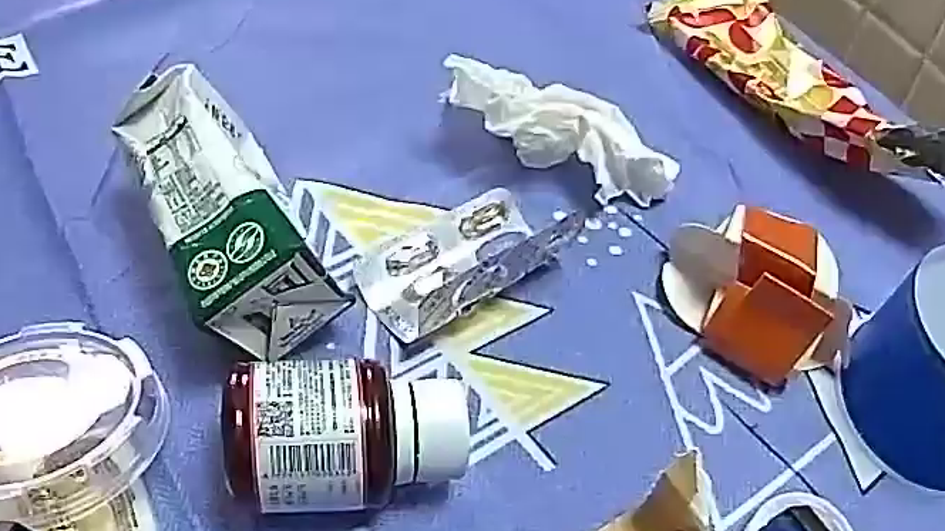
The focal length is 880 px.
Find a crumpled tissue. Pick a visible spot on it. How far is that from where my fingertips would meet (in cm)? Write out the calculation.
Where the fingertips would meet: at (401, 502), depth ~ 13.1 cm
Crumpled tissue: at (561, 127), depth ~ 33.8 cm
Ahead = object depth - fingertip depth = 33.8 - 13.1 = 20.7 cm
Right of the fingertips ~ 6.3 cm
Down from the fingertips ~ -9.3 cm
Straight-line distance = sqrt(ahead**2 + right**2 + down**2) = sqrt(20.7**2 + 6.3**2 + (-9.3)**2) = 23.6 cm
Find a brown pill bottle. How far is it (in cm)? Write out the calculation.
Location: (333, 440)
Opposite edges: (224, 440), (473, 431)
Size in the image = sqrt((473 - 224)**2 + (440 - 431)**2) = 249 px
Physical size ~ 7.0 cm
Distance = focal length * physical size / size in the image = 880 * 7.0 / 249 = 24.7 cm
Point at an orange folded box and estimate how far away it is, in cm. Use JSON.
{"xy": [760, 291], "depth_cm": 28.6}
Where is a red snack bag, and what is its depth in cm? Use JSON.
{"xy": [803, 84], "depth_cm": 39.1}
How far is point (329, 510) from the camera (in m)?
0.262
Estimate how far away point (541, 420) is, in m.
0.287
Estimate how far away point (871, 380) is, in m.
0.281
